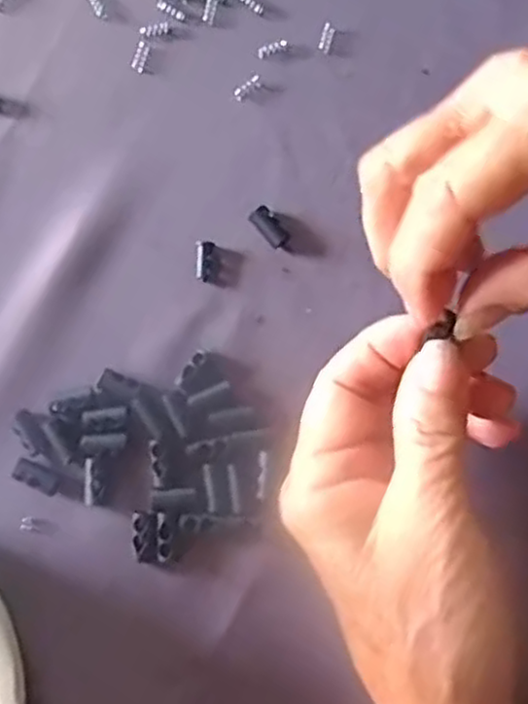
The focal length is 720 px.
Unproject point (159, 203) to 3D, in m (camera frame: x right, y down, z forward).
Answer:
(-0.045, -0.064, 0.302)

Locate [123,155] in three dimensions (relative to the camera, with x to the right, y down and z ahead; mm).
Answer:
(-61, -86, 304)

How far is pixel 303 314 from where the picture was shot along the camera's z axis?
0.980ft

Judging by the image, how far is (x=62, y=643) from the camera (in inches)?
11.26

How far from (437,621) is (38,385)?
0.169m

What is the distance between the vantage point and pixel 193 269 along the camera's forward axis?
0.990 ft

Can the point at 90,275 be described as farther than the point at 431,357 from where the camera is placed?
Yes

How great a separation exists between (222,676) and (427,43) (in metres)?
0.274

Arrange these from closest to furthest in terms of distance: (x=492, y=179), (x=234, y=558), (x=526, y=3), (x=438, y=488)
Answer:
(x=492, y=179) → (x=438, y=488) → (x=234, y=558) → (x=526, y=3)

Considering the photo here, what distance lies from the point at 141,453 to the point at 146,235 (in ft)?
0.295

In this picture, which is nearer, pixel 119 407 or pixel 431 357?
pixel 431 357

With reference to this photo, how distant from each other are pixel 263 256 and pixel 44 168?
0.339ft

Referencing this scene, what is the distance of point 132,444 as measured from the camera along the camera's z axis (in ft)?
0.947

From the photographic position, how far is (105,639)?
11.32 inches

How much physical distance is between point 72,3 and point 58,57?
2.8 centimetres

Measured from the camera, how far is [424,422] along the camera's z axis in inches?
8.95

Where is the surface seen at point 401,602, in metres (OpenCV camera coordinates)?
(0.038, 0.070, 0.222)

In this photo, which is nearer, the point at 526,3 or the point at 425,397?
the point at 425,397

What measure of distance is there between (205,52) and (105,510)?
0.201m

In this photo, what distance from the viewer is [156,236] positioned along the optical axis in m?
0.302

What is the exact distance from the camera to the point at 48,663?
285 millimetres

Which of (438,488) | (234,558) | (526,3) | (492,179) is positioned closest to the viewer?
(492,179)

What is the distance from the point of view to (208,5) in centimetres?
31.2
